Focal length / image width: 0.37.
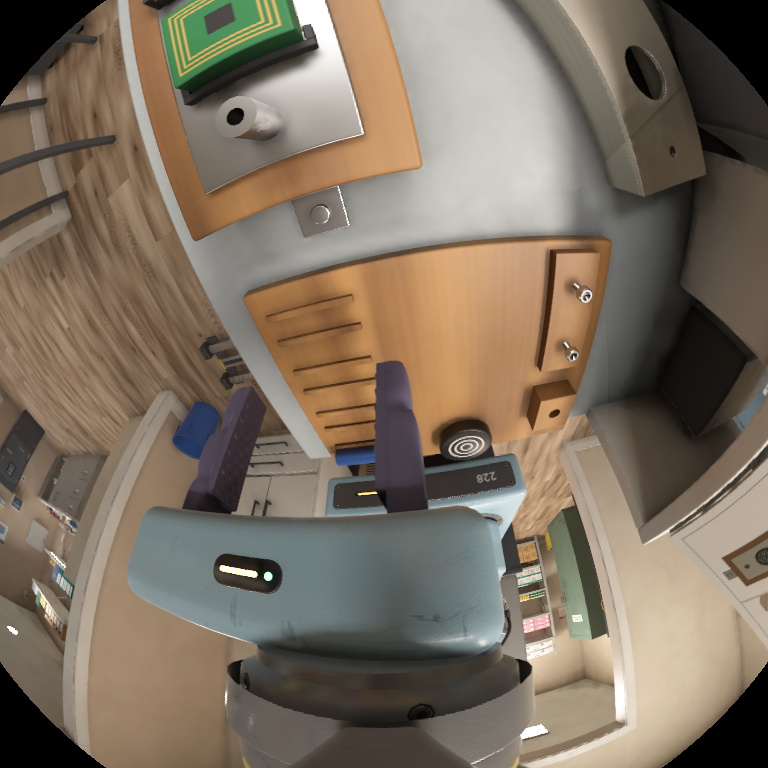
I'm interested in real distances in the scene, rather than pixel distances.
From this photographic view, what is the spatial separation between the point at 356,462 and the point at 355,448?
0.44 inches

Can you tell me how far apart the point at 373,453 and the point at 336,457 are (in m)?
0.030

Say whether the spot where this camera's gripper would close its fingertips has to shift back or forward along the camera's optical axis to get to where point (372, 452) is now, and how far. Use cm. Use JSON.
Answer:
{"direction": "forward", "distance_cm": 9.7}

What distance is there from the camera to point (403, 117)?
0.062 metres

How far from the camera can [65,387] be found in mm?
1360

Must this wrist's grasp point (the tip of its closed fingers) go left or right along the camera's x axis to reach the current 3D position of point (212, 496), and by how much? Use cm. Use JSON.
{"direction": "left", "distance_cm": 5.8}

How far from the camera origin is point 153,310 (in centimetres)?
102.6

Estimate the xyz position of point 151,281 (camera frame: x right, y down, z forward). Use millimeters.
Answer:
(-1045, -461, 927)

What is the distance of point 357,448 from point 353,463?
0.013m

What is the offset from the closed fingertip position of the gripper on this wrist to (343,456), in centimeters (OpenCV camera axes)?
(-3.0, 6.0, 10.0)

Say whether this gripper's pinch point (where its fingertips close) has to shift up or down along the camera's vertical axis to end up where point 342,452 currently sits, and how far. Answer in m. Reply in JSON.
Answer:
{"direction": "down", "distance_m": 0.057}

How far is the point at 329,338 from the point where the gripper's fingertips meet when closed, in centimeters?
5.3

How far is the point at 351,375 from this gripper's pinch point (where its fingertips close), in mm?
60

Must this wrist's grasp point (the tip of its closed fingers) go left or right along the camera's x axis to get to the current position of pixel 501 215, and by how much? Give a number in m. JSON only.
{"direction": "right", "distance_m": 0.061}

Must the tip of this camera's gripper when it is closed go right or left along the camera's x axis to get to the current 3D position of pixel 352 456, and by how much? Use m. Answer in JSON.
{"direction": "left", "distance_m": 0.022}

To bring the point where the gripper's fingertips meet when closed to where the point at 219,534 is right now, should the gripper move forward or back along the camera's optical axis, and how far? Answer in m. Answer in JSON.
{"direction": "back", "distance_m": 0.063}

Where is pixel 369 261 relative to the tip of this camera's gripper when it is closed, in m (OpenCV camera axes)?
(-0.005, -0.056, 0.009)

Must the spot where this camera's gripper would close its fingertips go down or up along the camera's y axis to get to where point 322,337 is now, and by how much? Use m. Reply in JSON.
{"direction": "up", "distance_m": 0.023}

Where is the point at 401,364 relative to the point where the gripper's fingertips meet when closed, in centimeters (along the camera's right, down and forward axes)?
(0.9, -0.5, -0.9)

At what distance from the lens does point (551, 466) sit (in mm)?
2024
